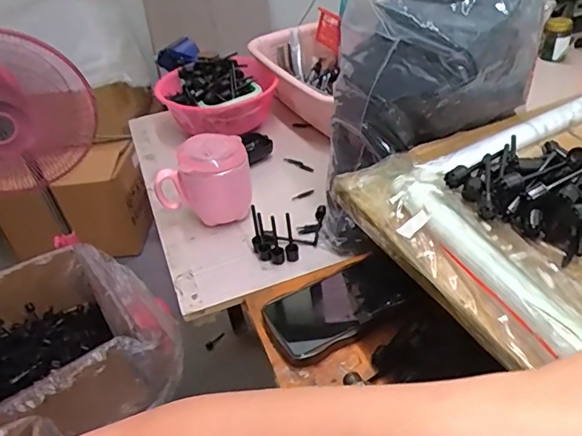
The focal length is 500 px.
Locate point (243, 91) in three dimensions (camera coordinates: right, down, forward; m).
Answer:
(-0.072, -0.191, 0.762)

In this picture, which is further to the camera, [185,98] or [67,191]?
[67,191]

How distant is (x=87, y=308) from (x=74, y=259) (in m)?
0.135

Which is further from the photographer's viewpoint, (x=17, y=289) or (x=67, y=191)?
(x=67, y=191)

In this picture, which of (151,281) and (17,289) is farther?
(151,281)

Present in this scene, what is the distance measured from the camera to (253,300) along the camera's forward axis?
51.4cm

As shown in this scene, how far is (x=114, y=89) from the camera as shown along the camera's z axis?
1511 millimetres

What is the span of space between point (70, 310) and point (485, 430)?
1.070 meters

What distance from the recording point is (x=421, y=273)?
1.124 feet

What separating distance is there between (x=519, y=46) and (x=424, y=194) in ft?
0.602

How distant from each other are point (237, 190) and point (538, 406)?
0.454 metres

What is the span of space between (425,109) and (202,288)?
297 millimetres

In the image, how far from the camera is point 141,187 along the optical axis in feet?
5.676

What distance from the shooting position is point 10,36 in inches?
33.46

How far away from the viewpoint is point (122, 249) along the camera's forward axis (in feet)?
5.683

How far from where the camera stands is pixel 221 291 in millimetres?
539

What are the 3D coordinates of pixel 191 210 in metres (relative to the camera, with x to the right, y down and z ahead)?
(-0.123, -0.010, 0.628)

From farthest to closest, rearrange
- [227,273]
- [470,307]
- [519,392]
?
[227,273]
[470,307]
[519,392]

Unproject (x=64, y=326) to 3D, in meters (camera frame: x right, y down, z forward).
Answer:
(-0.457, 0.219, 1.036)

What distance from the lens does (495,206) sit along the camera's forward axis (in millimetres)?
356

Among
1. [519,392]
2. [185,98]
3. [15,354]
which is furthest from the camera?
[15,354]

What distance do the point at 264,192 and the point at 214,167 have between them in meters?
0.096

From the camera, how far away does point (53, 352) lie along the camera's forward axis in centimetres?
96.1
